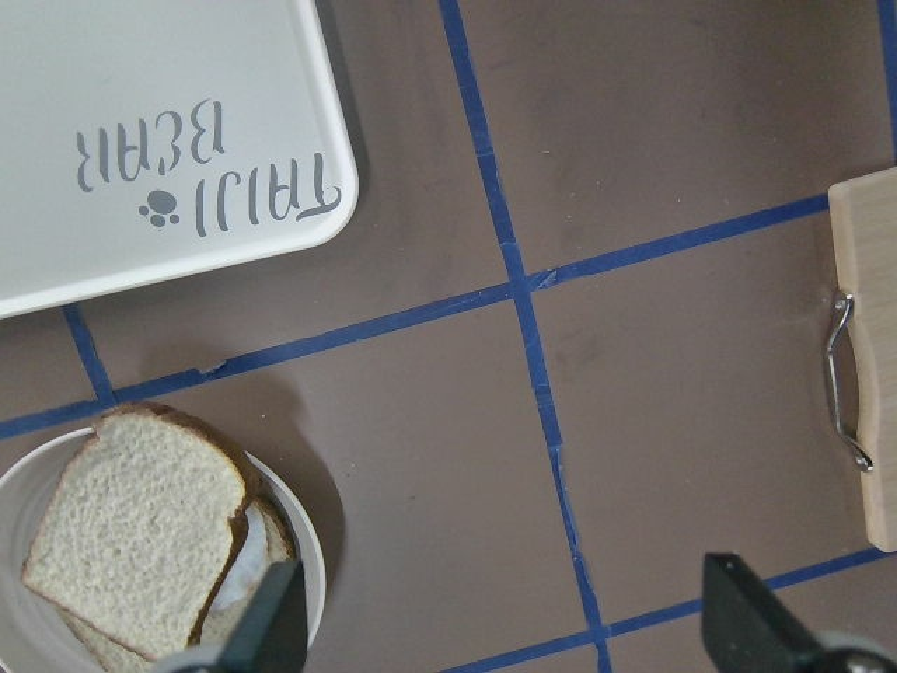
> Distance of the bread seen at x=142, y=533 from the gripper fingertips? Say it as you would aloud.
Twenty-six centimetres.
